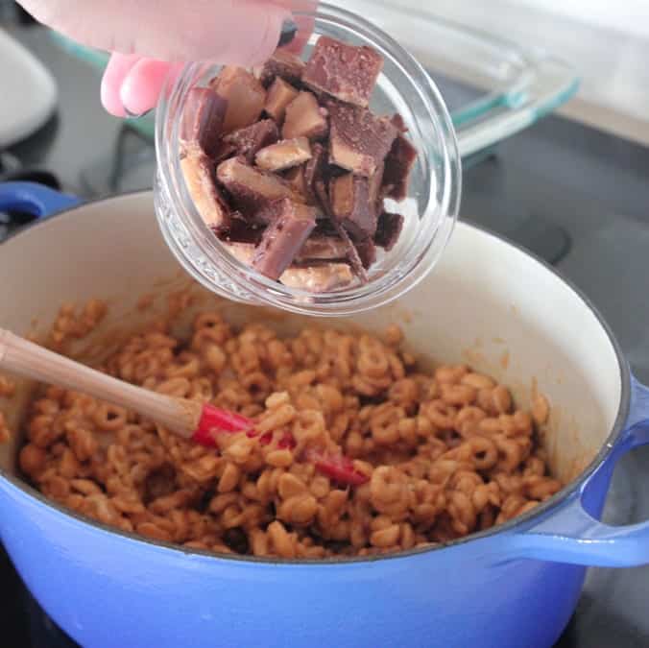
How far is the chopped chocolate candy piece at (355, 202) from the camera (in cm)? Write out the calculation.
Edges: (356, 175), (356, 238)
Physical size ≈ 1.9 cm
Size in the image = 238 - 175 = 63 px
Focal length ≈ 1120 px
Depth = focal length × physical size / size in the image = 1120 × 1.9 / 63 = 33.8 cm
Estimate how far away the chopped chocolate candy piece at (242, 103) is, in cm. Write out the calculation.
Edges: (229, 66), (229, 132)
Physical size ≈ 2.0 cm
Size in the image = 132 - 66 = 66 px
Depth = focal length × physical size / size in the image = 1120 × 2.0 / 66 = 33.9 cm
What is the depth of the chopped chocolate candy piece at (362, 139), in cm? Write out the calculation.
Edges: (361, 107), (361, 177)
Physical size ≈ 2.1 cm
Size in the image = 177 - 107 = 70 px
Depth = focal length × physical size / size in the image = 1120 × 2.1 / 70 = 33.6 cm
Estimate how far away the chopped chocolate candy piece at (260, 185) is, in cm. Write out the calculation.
Edges: (217, 167), (304, 202)
Physical size ≈ 2.8 cm
Size in the image = √((304 - 217)² + (202 - 167)²) = 94 px
Depth = focal length × physical size / size in the image = 1120 × 2.8 / 94 = 33.4 cm
